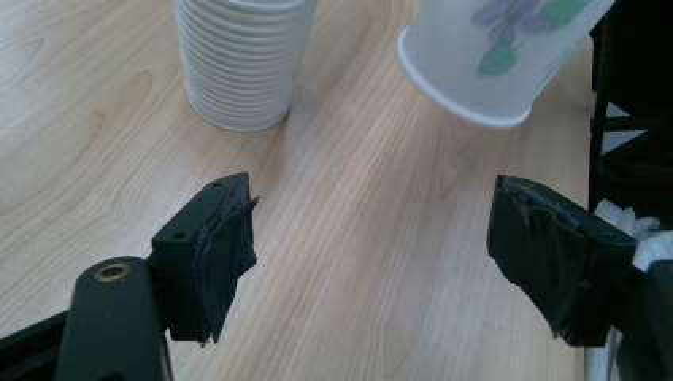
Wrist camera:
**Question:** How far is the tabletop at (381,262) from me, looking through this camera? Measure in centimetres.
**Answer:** It's about 21.6 centimetres away.

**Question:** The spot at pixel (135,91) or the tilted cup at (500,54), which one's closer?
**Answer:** the tilted cup at (500,54)

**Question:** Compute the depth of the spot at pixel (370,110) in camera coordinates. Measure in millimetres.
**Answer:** 271 millimetres or so.

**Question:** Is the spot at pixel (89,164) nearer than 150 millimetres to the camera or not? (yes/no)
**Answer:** No.

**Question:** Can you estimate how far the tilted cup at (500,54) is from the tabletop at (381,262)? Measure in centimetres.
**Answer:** Just about 13.5 centimetres.

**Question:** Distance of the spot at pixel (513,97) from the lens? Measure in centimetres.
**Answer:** 13.8 centimetres.

